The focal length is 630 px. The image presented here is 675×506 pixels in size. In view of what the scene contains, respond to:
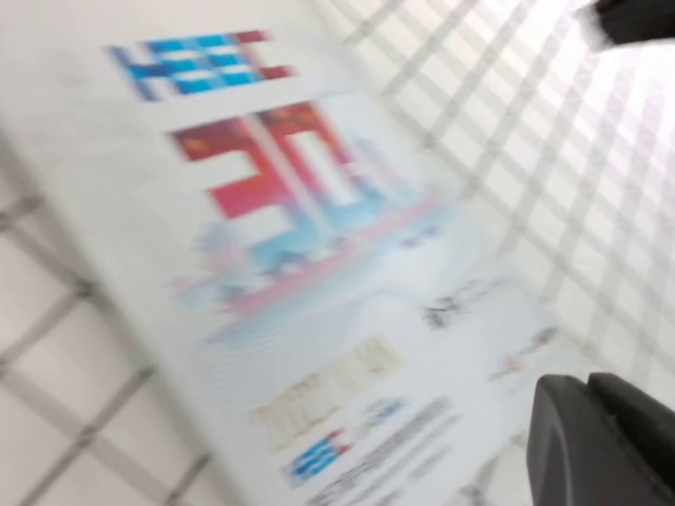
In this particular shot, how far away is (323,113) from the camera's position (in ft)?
1.204

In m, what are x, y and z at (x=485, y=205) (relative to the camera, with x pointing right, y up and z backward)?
(0.100, 0.037, -0.418)

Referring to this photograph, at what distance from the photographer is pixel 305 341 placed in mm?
303

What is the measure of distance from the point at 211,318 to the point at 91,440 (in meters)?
0.069

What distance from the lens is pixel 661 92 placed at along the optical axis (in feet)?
1.989

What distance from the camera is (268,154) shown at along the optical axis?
337mm

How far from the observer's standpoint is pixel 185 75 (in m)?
0.332

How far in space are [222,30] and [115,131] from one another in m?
0.097

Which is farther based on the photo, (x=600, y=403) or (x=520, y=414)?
(x=520, y=414)

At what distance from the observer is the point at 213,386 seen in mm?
278

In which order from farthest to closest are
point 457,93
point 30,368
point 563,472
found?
point 457,93, point 30,368, point 563,472

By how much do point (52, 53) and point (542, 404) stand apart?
0.934 feet

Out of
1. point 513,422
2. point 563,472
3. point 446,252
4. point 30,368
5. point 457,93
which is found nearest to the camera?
point 563,472

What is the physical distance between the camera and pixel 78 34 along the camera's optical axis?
12.33 inches

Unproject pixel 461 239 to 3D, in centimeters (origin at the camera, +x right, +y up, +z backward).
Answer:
(7.6, 1.3, -37.8)

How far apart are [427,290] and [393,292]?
23 millimetres

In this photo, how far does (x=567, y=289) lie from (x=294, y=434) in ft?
0.750

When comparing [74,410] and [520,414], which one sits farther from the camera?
[520,414]

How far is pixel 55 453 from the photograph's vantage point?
0.248m

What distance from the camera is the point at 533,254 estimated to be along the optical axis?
421 mm

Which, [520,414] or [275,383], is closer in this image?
[275,383]

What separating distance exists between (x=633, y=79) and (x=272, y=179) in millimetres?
419

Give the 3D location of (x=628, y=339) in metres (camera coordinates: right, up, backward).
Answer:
(0.198, -0.053, -0.431)
